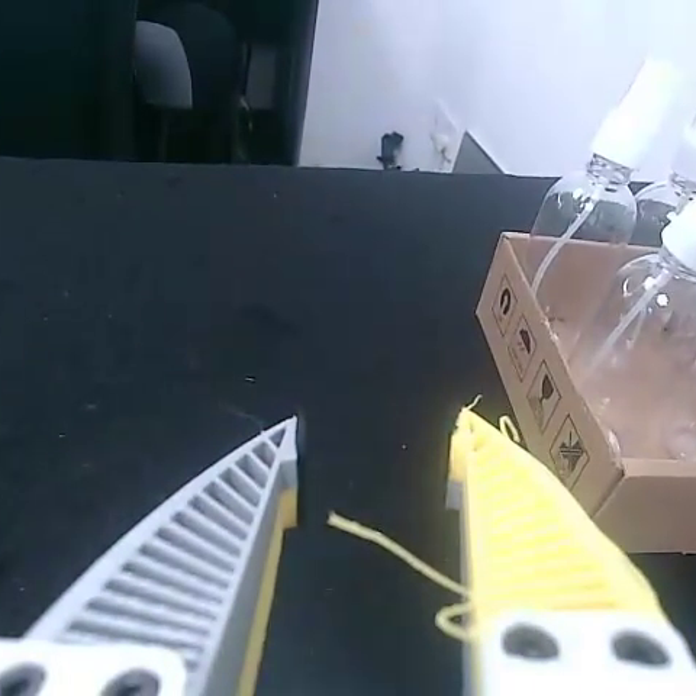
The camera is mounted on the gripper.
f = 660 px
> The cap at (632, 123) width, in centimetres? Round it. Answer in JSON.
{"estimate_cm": 2}
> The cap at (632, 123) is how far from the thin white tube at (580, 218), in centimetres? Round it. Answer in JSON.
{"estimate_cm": 5}
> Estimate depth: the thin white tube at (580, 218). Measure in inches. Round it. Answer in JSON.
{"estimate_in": 11}
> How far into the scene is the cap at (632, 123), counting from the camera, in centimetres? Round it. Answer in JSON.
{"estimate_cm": 26}
